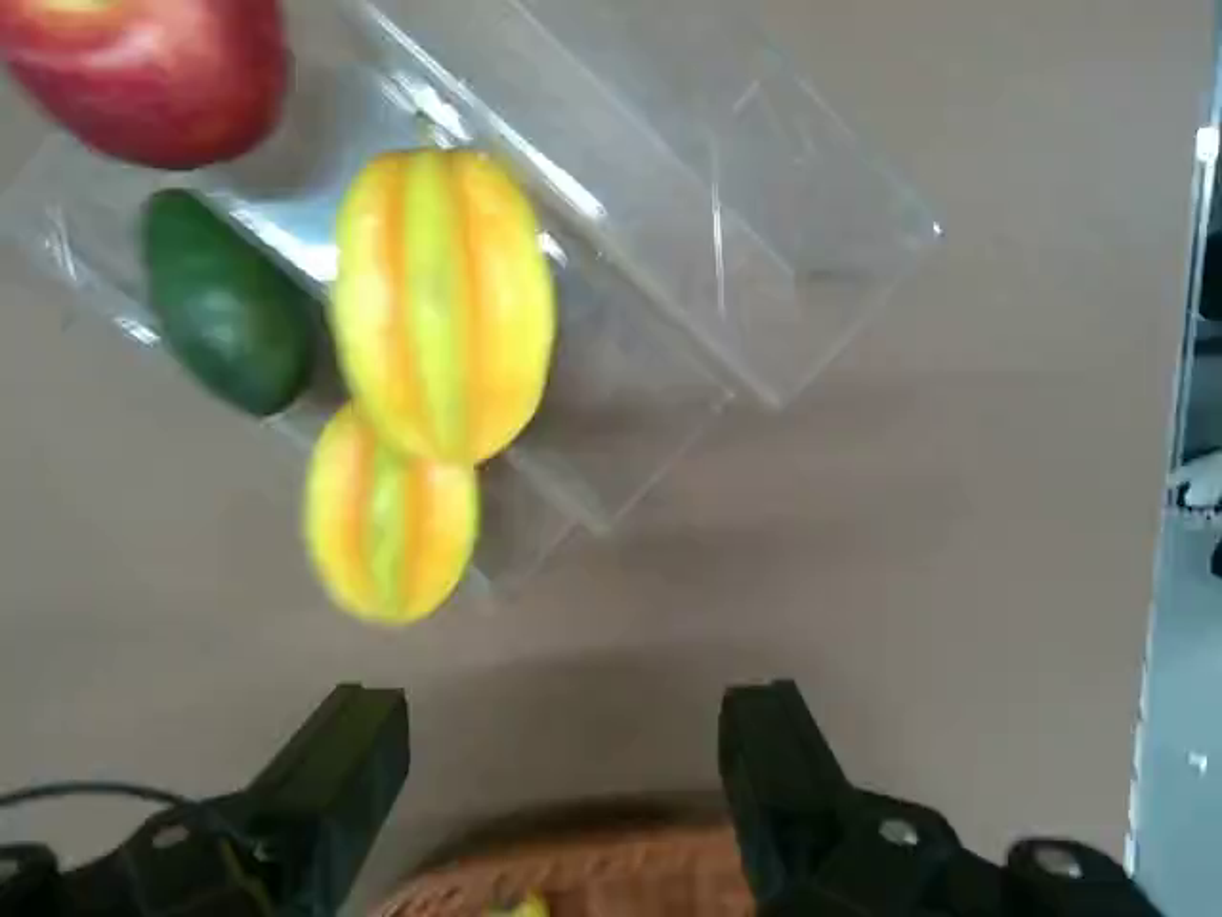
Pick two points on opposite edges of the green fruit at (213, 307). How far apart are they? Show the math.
Physical size ≈ 5.1 cm
Endpoints: (172, 349), (265, 256)
Size in pixels = √((265 − 172)² + (349 − 256)²) = 132 px
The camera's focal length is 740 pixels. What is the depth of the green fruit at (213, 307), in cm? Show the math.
Distance from the camera = focal length × physical size ÷ size in pixels = 740 × 5.1 ÷ 132 = 28.6 cm
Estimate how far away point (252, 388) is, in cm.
29.5
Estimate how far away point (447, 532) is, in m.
0.31
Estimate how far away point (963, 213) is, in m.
0.38
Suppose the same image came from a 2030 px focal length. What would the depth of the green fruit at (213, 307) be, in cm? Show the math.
Distance from the camera = focal length × physical size ÷ size in pixels = 2030 × 5.1 ÷ 132 = 78.4 cm
